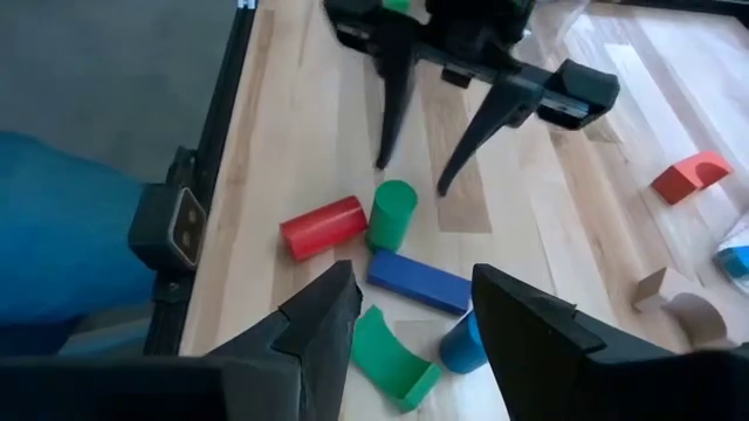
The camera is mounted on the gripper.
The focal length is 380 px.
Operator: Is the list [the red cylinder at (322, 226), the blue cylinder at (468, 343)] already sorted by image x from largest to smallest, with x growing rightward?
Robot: no
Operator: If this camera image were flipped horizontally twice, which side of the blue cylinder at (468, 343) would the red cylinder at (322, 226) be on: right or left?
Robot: left
